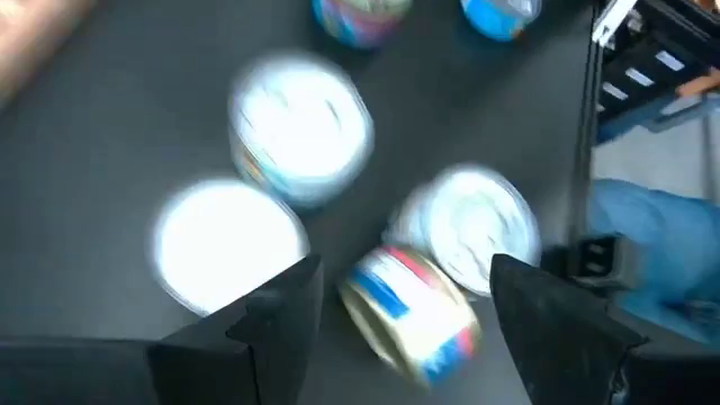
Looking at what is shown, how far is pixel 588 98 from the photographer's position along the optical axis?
0.430 m

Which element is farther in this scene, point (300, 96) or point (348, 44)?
point (348, 44)

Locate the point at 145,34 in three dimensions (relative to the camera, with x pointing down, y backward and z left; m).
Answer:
(-0.126, -0.266, 0.160)

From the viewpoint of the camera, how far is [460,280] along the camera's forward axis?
21.7 cm

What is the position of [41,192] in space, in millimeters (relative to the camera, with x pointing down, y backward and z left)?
(-8, -219, 195)

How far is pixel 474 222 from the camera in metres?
0.231

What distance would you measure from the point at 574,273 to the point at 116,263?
36.8 centimetres

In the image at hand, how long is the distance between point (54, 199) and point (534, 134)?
1.343ft

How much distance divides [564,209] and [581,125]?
114 mm

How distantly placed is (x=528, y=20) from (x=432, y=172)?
0.700 feet

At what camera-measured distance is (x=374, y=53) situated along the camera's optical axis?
13.19 inches

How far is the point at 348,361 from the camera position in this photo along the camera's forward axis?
256 mm

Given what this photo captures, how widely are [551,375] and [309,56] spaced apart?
0.300 metres

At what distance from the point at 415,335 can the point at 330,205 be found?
124 millimetres

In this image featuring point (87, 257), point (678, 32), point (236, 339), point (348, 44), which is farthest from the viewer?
point (678, 32)

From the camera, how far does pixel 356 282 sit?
0.224m

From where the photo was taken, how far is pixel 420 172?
1.047ft

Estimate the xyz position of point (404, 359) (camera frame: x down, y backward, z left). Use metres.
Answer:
(0.085, -0.202, -0.023)

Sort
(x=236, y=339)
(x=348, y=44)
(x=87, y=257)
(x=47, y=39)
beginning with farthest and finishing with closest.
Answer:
(x=348, y=44), (x=47, y=39), (x=87, y=257), (x=236, y=339)

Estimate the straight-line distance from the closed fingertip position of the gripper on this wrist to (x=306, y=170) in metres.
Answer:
0.118

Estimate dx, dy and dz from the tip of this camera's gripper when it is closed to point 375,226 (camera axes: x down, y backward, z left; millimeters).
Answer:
(-2, -181, 1)

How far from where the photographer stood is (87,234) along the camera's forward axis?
217mm

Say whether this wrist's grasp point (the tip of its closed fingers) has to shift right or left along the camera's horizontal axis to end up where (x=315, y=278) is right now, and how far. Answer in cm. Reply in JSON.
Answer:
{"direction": "left", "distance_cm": 2.3}

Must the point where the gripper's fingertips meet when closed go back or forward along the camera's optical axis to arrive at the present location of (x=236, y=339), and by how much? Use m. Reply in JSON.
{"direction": "back", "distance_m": 0.047}

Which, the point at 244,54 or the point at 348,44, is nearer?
the point at 244,54

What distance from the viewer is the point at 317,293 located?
0.106m
